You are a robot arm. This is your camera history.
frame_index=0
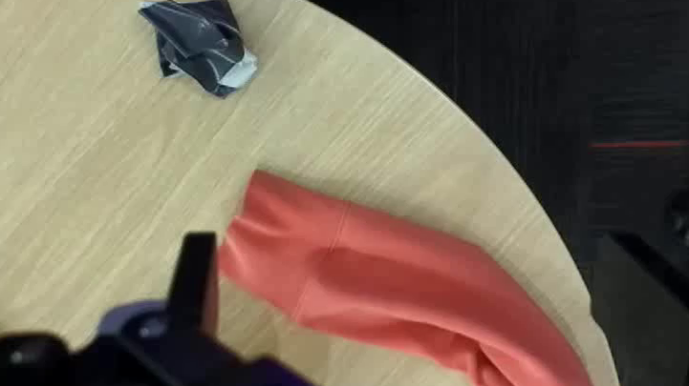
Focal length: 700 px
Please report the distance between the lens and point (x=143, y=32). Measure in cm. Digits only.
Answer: 53.4
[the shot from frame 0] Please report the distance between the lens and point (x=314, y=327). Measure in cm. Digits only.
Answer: 55.2
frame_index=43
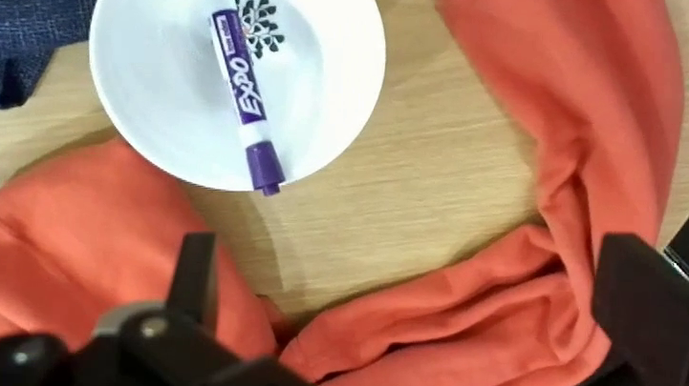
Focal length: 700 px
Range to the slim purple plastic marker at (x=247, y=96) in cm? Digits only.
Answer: 37.2
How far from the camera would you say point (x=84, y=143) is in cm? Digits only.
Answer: 43.6
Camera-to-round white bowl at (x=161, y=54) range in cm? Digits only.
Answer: 39.1
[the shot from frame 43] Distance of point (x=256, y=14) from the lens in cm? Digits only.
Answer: 40.1
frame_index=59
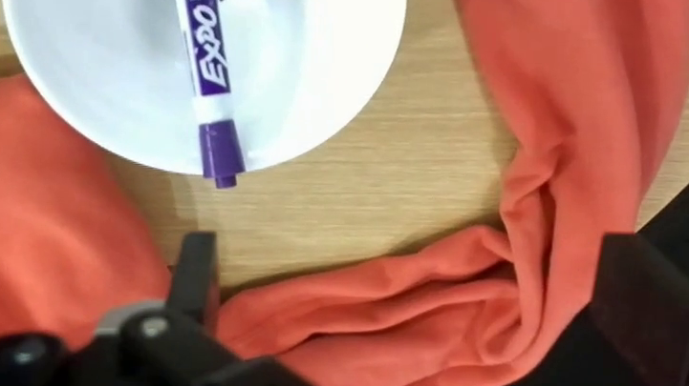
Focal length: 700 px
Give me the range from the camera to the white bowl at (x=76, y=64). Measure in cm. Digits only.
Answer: 28.5
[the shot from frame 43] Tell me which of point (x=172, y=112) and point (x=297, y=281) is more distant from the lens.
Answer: point (x=297, y=281)
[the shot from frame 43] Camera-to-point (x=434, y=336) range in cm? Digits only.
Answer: 50.3
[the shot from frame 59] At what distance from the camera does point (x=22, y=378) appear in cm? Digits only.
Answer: 9.7
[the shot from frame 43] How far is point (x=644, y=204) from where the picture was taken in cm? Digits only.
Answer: 42.5
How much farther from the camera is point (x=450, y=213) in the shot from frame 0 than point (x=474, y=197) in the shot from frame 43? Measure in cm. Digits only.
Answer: 8.2
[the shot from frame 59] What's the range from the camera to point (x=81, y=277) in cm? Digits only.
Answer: 34.8
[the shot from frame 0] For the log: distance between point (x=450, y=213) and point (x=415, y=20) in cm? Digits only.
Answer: 78.4
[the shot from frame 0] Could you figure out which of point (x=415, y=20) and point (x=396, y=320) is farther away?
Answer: point (x=415, y=20)
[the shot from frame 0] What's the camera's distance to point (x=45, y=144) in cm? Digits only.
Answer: 54.6
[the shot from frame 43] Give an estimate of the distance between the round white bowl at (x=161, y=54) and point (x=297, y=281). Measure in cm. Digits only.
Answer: 19.4
